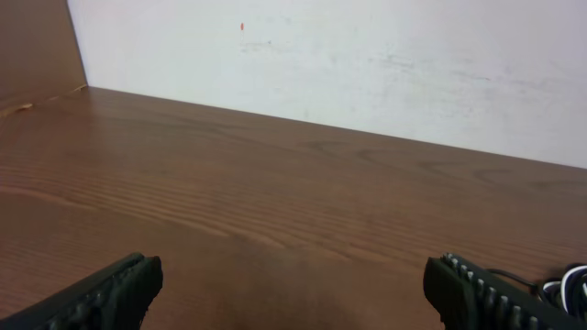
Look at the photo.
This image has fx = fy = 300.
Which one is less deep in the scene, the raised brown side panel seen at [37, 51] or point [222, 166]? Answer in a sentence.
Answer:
Out of the raised brown side panel seen at [37, 51] and point [222, 166], closest to the camera is point [222, 166].
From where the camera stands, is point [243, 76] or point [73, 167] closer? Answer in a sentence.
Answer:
Between point [243, 76] and point [73, 167], the one that comes first in depth is point [73, 167].
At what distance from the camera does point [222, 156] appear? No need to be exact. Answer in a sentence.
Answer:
Point [222, 156] sits 47cm from the camera.
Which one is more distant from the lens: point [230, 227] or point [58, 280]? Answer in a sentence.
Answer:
Between point [230, 227] and point [58, 280], the greater distance from the camera belongs to point [230, 227].
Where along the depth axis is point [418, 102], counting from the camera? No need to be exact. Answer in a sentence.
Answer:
From the lens, point [418, 102] is about 57cm away.
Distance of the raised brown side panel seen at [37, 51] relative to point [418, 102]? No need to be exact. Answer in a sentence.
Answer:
A straight line from point [418, 102] to the raised brown side panel seen at [37, 51] would be 71cm long.
